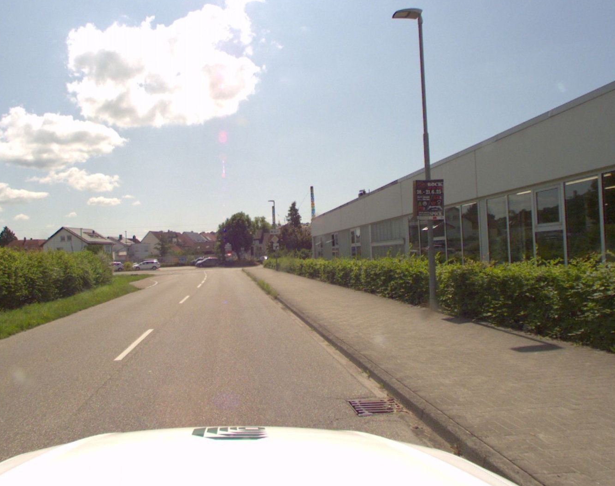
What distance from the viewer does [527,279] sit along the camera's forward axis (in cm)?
783

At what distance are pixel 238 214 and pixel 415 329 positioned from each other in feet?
226

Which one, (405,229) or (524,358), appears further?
(405,229)

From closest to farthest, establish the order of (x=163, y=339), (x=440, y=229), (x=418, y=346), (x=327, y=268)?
(x=418, y=346) → (x=163, y=339) → (x=440, y=229) → (x=327, y=268)

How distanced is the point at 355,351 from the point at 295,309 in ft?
18.2

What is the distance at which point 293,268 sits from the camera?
3297 cm

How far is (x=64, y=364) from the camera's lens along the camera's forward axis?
20.6 ft

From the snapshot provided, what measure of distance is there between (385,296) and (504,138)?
5107 millimetres

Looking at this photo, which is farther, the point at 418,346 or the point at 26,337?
the point at 26,337

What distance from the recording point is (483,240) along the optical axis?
46.9 ft

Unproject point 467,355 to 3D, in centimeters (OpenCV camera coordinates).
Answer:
(200, 145, 627)

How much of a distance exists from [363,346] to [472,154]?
932cm

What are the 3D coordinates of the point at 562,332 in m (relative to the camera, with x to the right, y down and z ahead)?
(3.49, 1.27, 7.10)

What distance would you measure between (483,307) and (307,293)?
8.37 meters

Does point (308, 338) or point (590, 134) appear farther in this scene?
point (590, 134)

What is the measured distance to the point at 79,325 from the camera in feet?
35.2

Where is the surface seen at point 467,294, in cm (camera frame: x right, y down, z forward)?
(302, 102, 955)

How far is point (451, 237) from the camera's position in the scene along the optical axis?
19.8 metres

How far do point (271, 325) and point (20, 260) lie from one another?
10.9 m

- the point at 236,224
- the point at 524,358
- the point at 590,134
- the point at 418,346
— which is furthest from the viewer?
the point at 236,224

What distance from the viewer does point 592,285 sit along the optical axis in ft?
21.5

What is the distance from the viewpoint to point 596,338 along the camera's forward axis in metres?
6.66

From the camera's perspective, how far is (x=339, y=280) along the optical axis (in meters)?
19.2
